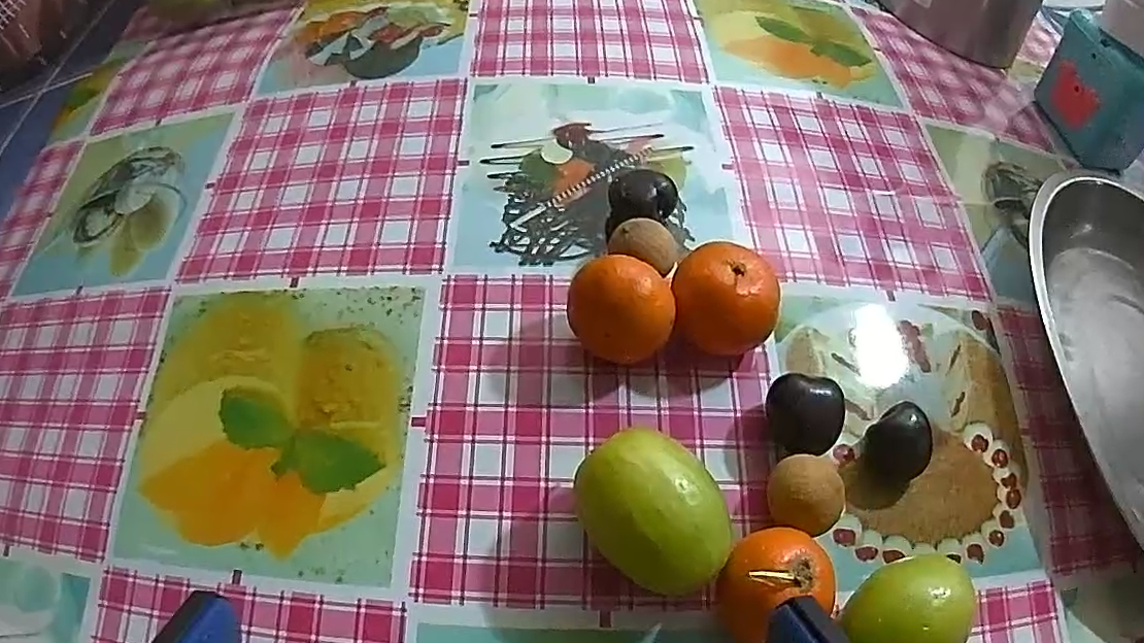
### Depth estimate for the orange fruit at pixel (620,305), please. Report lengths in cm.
19.6 cm.

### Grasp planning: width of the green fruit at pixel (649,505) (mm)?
49 mm.

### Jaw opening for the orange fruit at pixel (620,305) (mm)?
35 mm.

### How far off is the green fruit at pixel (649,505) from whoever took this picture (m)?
0.166 m.

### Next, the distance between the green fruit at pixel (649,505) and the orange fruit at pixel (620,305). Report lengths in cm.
6.6 cm.

